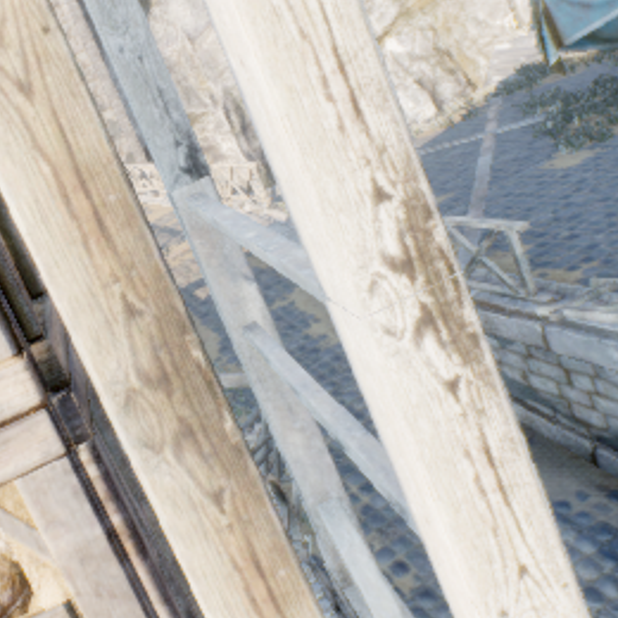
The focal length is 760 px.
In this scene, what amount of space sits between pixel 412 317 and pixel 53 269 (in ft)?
2.67

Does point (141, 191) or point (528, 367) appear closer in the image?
point (528, 367)

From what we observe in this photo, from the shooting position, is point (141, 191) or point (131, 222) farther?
point (141, 191)

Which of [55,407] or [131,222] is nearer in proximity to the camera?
[131,222]

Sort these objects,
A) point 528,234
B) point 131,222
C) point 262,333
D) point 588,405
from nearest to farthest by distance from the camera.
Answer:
1. point 131,222
2. point 262,333
3. point 588,405
4. point 528,234

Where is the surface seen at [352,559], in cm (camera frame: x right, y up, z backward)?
(20, -149, -498)

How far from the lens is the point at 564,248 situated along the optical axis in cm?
1162

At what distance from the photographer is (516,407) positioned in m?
11.3

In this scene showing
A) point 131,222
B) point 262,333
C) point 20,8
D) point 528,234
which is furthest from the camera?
point 528,234

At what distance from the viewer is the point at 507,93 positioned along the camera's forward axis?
2171 cm

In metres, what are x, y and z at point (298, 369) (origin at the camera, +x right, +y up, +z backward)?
(-0.09, -0.28, -3.82)

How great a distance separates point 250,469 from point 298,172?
0.68m

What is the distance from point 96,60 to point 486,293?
2872 cm

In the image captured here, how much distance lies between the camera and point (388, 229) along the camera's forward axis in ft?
5.80

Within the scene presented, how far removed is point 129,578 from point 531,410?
31.8 ft

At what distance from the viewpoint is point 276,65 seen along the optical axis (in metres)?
1.59

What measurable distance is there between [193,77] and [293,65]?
36.9 metres

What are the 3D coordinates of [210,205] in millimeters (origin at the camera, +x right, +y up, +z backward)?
(-523, 541, -3885)

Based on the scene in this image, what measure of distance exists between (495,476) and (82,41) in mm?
35949

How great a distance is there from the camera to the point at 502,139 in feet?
59.0

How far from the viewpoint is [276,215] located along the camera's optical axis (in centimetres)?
1893

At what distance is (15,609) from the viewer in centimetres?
191

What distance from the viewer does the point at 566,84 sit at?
20.4 metres
